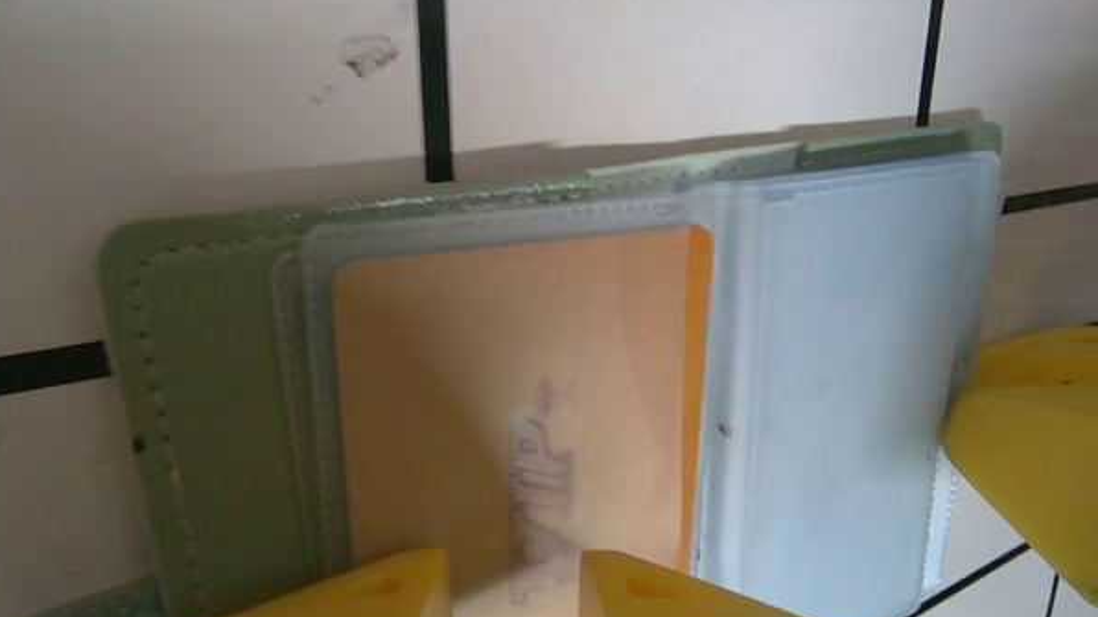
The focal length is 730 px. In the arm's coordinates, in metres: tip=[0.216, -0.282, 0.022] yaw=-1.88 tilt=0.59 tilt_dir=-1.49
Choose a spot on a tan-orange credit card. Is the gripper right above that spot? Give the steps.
Tan-orange credit card: at (522, 382)
Spot straight below the gripper: (488, 556)
Gap right in the image ≈ 0.006 m
Gap up in the image ≈ 0.024 m
Image right, in the arm's axes = (cos(yaw), sin(yaw)) = (cos(-1.88), sin(-1.88)) = (-0.304, -0.953)
Image up, in the arm's axes = (-sin(yaw), cos(yaw)) = (0.953, -0.304)
Move = gap right × image right + gap up × image up = 0.006 × (-0.304, -0.953) + 0.024 × (0.953, -0.304) = (0.021, -0.013) m
New position = tip + move = (0.216, -0.282) + (0.021, -0.013) = (0.237, -0.295) m
Length of the move = √(0.021² + (-0.013)²) = 0.025 m
Lined up (within 0.02 m)? 0.025 ≥ 0.02, so no
